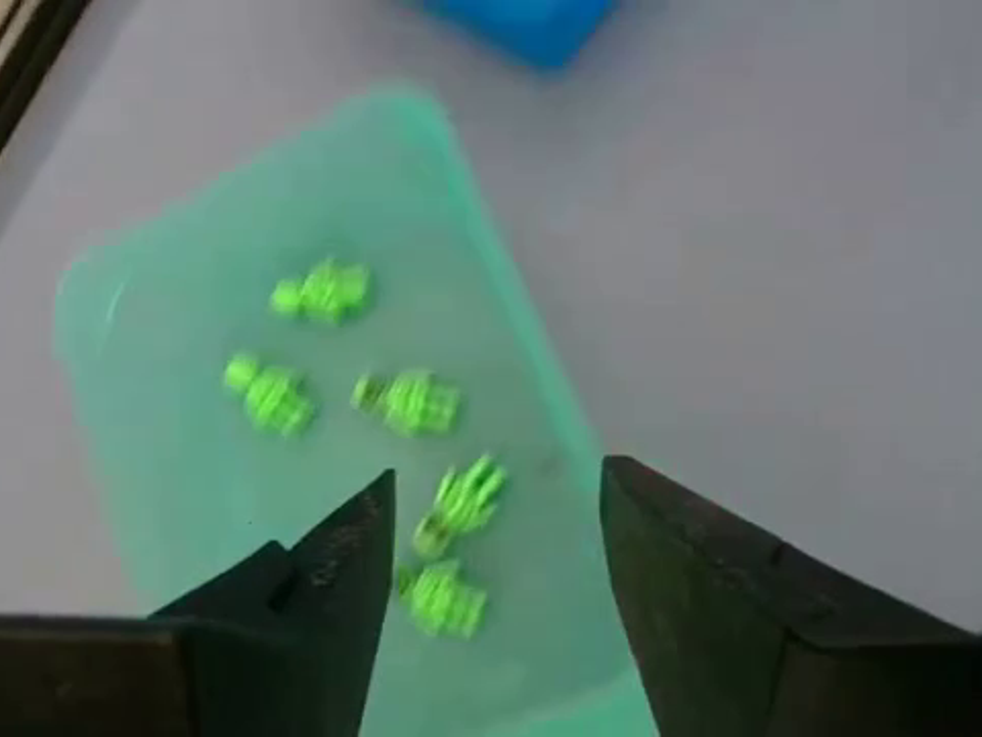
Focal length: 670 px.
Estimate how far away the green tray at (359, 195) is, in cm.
24.9
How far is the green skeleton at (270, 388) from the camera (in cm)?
24.2
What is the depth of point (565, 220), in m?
0.228
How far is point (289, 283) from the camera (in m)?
0.246
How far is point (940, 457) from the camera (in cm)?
18.8
